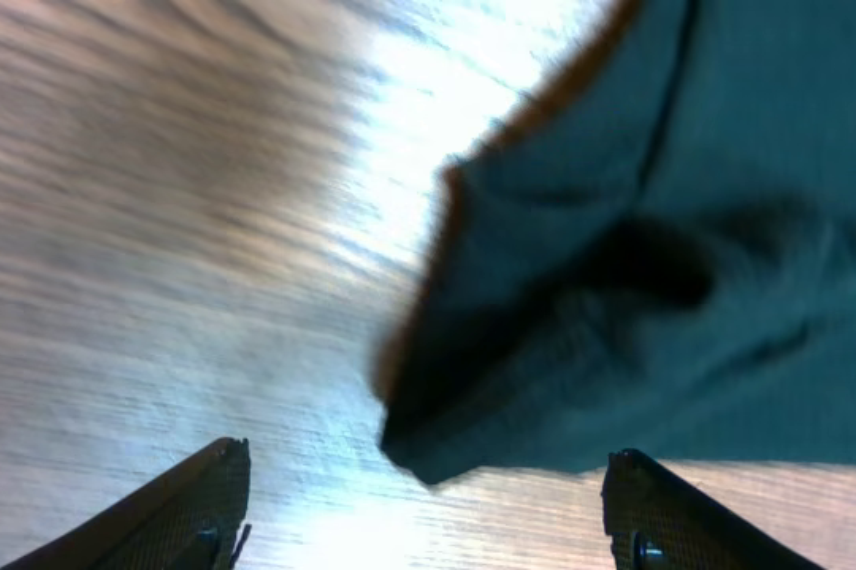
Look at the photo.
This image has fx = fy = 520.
1. In this image, how far are the gripper's fingertips from the dark fabric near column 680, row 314?
Options: 16.1 cm | 32.0 cm | 8.1 cm
8.1 cm
